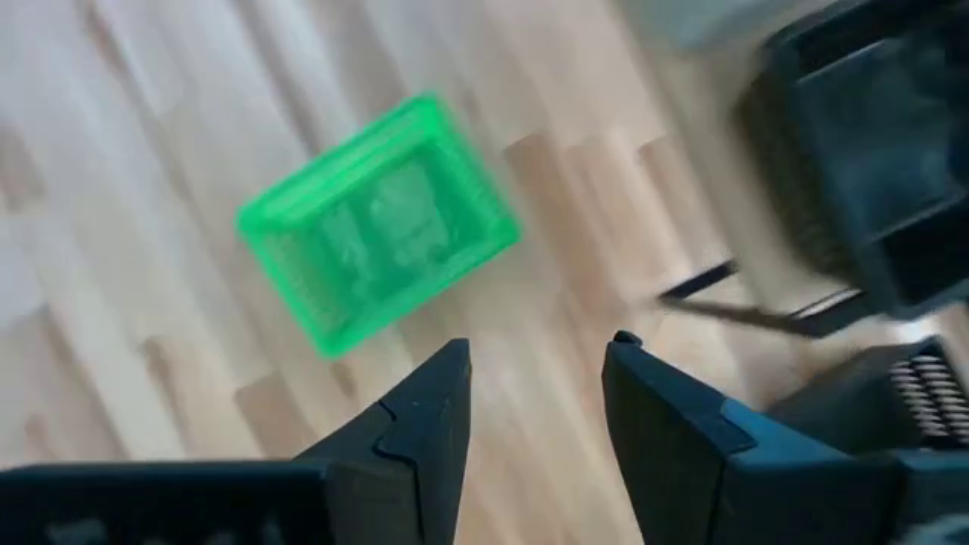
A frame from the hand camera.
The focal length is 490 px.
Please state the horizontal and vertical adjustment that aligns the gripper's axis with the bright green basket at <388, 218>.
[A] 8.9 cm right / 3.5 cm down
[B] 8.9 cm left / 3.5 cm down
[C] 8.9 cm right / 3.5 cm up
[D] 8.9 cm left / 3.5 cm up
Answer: [B]
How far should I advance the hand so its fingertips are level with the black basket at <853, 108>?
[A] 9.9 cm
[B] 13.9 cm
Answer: [B]
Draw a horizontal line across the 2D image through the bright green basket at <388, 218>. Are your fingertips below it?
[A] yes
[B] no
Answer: [A]
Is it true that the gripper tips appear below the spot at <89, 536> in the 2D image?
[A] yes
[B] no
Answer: [B]
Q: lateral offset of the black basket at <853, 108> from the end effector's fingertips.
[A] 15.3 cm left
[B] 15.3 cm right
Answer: [B]
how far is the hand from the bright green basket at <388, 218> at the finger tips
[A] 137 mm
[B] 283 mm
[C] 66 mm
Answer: [B]
